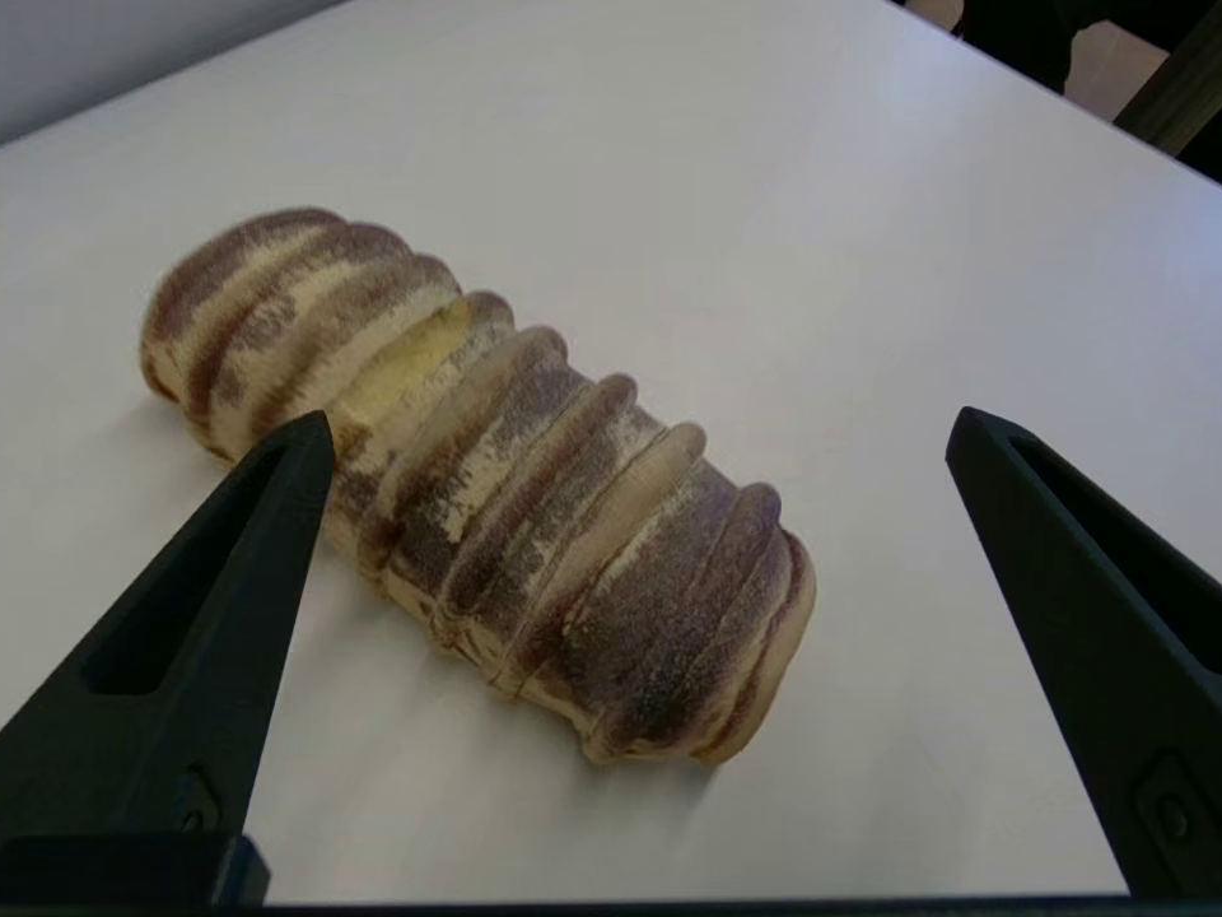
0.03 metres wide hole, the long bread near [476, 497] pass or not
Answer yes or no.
No
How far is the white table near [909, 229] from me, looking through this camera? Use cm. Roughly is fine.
30 centimetres
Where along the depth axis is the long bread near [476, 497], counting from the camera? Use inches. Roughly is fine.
6 inches
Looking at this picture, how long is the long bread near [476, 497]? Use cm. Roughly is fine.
15 centimetres
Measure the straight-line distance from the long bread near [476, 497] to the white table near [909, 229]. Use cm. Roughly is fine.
22 centimetres
